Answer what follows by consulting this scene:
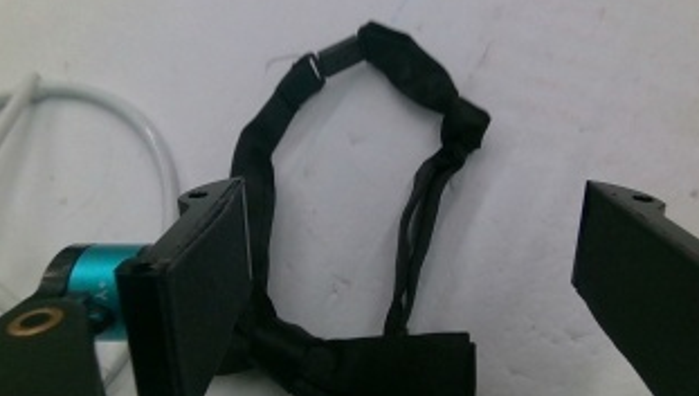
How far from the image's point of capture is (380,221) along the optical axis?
0.524 feet

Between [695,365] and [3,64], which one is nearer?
[695,365]

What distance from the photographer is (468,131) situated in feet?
0.505

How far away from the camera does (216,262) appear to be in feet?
0.268

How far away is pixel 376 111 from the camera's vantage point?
174 millimetres

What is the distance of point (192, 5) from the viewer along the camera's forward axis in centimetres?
20.6

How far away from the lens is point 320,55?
0.176m

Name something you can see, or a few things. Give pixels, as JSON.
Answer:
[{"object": "bow tie", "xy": [383, 374]}]

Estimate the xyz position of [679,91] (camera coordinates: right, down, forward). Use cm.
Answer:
(11.1, -3.6, 15.9)

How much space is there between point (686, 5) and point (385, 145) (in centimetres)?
12.1

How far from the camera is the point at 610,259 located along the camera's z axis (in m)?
0.087

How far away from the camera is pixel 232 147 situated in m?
0.179

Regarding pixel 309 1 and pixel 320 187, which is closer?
pixel 320 187

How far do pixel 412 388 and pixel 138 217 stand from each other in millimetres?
112

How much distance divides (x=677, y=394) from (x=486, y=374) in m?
0.074

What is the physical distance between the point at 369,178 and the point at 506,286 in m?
0.056

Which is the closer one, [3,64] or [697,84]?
[697,84]

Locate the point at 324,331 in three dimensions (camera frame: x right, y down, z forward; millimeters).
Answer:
(-7, 41, 150)
